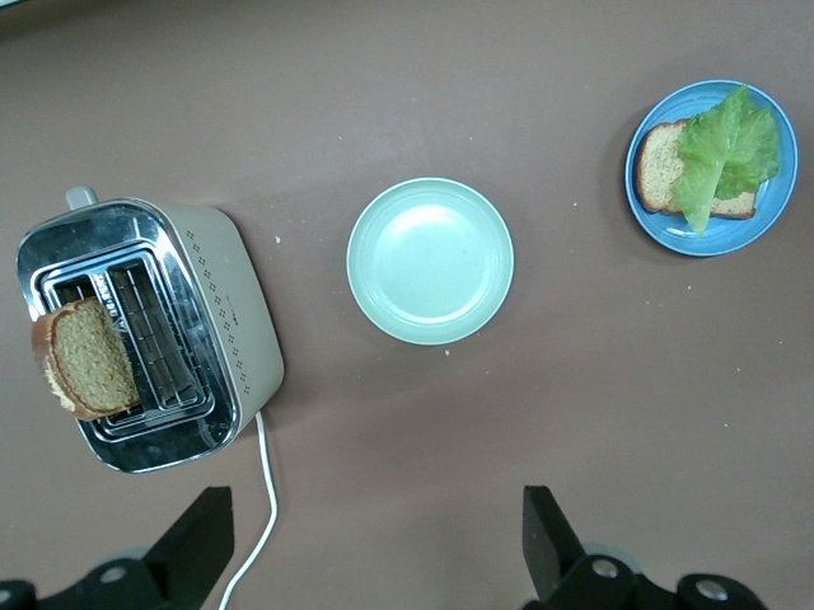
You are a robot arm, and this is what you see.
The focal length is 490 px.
How far is it, along the gripper's heading, from the fingertips to the toaster at (x=168, y=270)? Report lengths in inches. Tell me briefly.
Approx. 10.8 inches.
Give me the side offset to the toaster at (x=168, y=270), measured from the fingertips. Report lengths in inches. Tell me briefly.
About 8.0 inches left.
In the wrist camera, up or down from the end effector centerline, how far is the toaster at (x=168, y=270)? Report lengths in inches. Tell me briefly.
Offset is 2.9 inches up.
